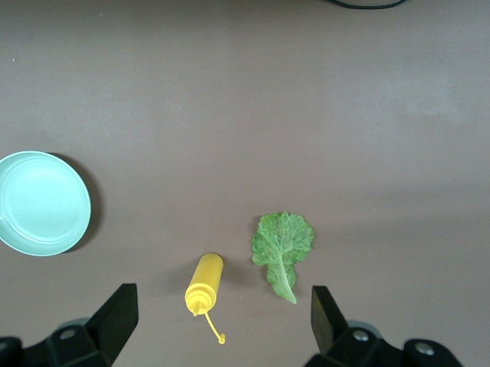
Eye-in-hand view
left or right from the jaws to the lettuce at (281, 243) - right
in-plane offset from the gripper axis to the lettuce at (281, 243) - right by 7.8 cm, down by 9.4 cm
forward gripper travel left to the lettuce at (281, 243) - 37.9 cm
